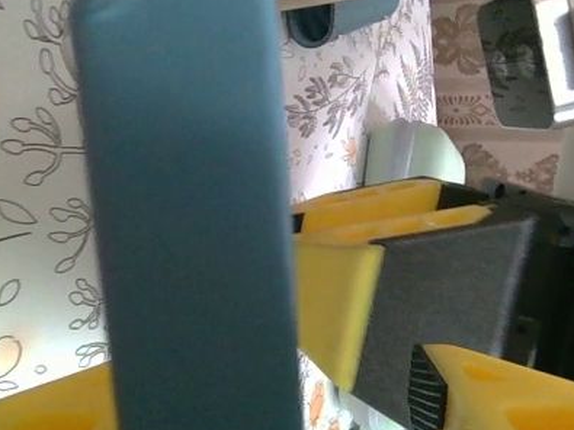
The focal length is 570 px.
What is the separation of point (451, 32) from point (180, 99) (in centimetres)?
51.9

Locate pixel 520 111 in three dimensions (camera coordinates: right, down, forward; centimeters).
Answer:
(7.0, -3.1, 16.7)

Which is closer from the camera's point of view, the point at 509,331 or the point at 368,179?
the point at 509,331

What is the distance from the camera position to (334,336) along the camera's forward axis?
13.4 centimetres

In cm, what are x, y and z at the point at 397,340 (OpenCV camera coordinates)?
(2.5, 2.9, 13.3)

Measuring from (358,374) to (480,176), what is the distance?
1.530ft

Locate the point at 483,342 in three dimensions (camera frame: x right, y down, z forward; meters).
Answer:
(0.045, 0.029, 0.132)

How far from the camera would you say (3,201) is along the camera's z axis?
121mm

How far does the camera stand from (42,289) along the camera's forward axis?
13.3 cm

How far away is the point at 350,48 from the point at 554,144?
30.2 cm

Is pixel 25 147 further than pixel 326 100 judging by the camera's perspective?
No

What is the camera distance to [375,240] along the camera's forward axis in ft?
0.43

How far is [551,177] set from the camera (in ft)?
1.74

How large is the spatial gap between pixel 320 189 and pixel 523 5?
147 mm

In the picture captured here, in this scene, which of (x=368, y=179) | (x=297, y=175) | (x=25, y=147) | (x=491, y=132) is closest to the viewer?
(x=25, y=147)

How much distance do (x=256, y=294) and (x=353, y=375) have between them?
9.4cm

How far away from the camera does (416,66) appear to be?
1.428ft

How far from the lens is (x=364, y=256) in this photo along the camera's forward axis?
12.9 cm

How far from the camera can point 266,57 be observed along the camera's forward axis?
4.4cm

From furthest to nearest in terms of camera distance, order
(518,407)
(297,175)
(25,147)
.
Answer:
(297,175) → (25,147) → (518,407)

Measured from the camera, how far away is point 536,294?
13.6 cm

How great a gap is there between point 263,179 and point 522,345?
112 millimetres

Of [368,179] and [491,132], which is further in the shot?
[491,132]
